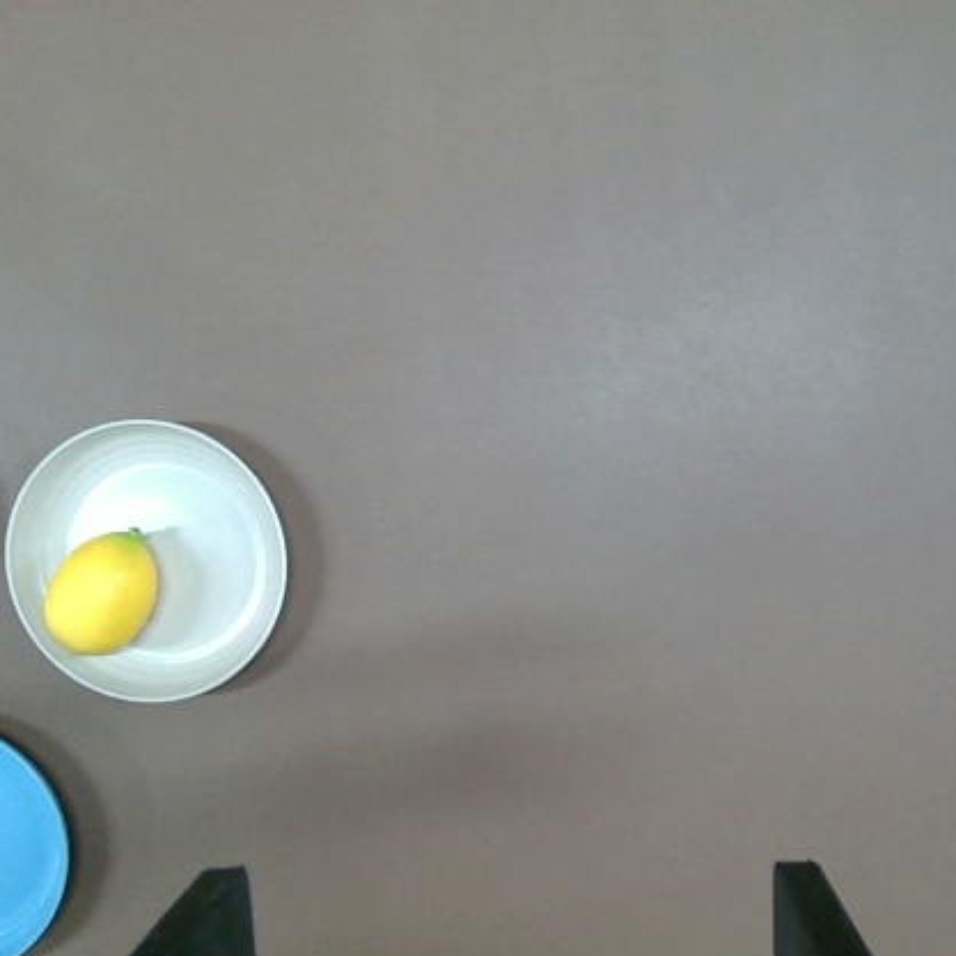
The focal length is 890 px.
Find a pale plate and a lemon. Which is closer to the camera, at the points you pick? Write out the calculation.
Pale plate: pixel (163, 480), depth ≈ 62.8 cm
Lemon: pixel (102, 590), depth ≈ 56.6 cm
Depths: 56.6 < 62.8
Closer to the camera: lemon
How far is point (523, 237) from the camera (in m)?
0.613
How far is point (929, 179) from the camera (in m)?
0.604
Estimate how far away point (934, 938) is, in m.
0.651
